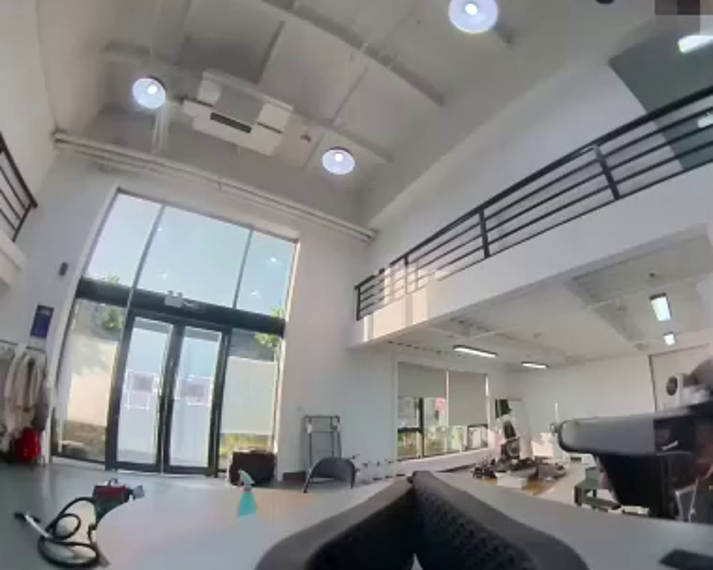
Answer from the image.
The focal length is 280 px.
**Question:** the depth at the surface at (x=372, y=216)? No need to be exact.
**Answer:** 529 cm

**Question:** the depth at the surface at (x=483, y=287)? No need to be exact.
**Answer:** 270 cm

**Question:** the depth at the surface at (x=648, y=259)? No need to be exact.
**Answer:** 183 cm

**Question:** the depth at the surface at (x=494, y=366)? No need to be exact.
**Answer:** 679 cm

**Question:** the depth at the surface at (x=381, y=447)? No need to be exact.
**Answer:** 452 cm

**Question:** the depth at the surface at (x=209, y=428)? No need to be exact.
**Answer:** 373 cm

